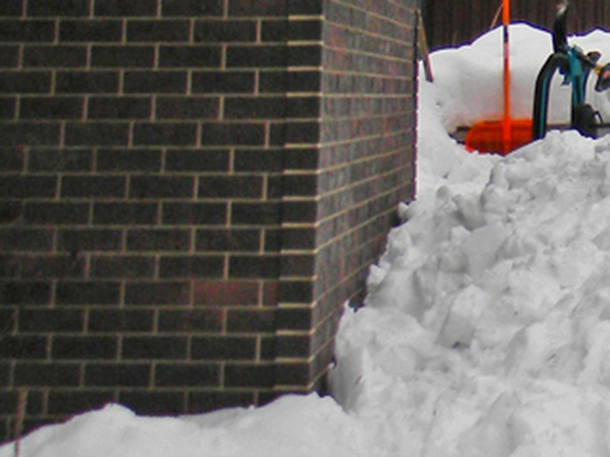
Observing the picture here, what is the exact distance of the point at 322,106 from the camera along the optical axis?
4230 mm

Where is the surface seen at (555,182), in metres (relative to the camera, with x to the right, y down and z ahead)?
(1.40, -0.26, 5.70)

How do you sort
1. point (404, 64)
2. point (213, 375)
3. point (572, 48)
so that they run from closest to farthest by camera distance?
point (213, 375) < point (404, 64) < point (572, 48)

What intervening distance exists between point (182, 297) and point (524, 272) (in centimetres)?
163

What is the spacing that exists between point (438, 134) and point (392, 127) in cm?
278

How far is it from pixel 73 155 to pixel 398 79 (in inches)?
94.3

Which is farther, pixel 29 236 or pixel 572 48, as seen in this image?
pixel 572 48

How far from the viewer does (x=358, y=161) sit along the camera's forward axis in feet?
16.6

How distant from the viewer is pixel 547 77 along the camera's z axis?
8257mm

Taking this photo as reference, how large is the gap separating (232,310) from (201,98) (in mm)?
871

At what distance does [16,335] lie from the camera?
4325mm

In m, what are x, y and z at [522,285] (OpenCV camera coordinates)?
(1.01, 0.27, 4.73)

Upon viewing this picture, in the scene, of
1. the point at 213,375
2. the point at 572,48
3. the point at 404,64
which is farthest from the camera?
the point at 572,48

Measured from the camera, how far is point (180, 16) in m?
4.27

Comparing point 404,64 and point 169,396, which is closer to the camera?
point 169,396

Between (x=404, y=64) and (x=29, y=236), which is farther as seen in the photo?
(x=404, y=64)

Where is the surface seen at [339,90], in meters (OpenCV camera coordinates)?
(0.15, -0.61, 4.57)

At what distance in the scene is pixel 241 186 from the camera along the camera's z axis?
13.9 feet

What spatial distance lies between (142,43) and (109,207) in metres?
0.68

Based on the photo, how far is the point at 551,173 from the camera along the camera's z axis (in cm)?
583

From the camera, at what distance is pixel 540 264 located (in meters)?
4.87

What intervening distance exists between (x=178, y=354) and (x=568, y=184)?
2.51 meters

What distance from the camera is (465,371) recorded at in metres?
4.39
